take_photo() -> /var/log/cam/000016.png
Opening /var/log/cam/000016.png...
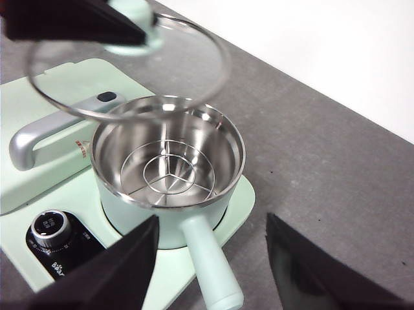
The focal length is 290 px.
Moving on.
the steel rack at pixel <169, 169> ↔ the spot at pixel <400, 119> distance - 50 centimeters
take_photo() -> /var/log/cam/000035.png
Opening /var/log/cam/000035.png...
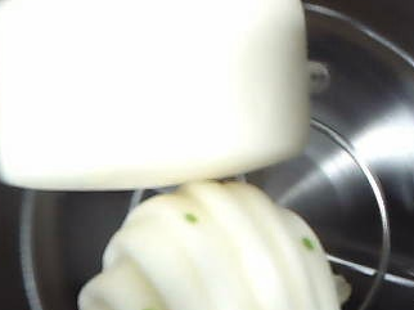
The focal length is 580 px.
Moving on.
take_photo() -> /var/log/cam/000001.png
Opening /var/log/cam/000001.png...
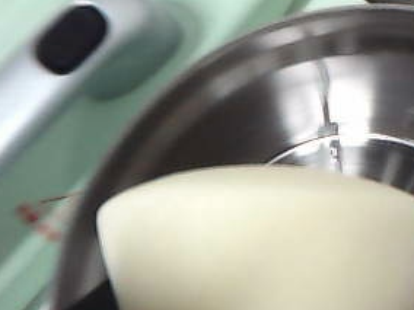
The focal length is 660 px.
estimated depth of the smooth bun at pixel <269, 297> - 8 centimeters
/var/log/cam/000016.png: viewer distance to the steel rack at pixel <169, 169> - 36 centimeters
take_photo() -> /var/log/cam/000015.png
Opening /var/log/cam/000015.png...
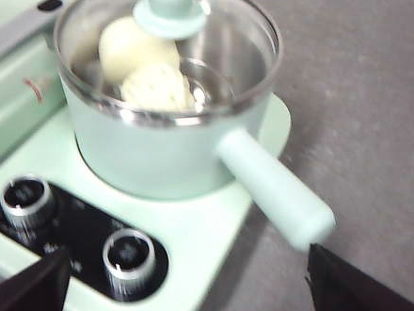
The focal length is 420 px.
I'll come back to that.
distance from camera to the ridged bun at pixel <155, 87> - 30 centimeters
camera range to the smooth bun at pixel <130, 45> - 32 centimeters
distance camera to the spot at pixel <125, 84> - 31 centimeters
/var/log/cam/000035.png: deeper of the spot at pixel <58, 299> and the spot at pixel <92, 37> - the spot at pixel <58, 299>
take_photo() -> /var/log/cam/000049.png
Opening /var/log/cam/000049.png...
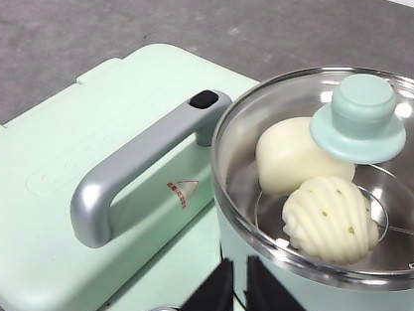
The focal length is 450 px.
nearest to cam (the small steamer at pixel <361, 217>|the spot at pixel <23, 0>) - the small steamer at pixel <361, 217>
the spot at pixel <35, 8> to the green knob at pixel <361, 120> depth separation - 48 centimeters
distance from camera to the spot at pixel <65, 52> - 60 centimeters
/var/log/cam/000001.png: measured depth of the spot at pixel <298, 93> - 18 centimeters
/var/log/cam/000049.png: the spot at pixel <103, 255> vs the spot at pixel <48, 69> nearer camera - the spot at pixel <103, 255>
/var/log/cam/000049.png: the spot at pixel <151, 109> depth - 37 centimeters
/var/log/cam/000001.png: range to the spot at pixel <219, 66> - 16 centimeters
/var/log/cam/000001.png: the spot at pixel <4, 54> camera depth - 24 centimeters
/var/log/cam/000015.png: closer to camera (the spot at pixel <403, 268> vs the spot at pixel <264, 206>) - the spot at pixel <264, 206>
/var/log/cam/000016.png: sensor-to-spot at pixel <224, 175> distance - 33 centimeters
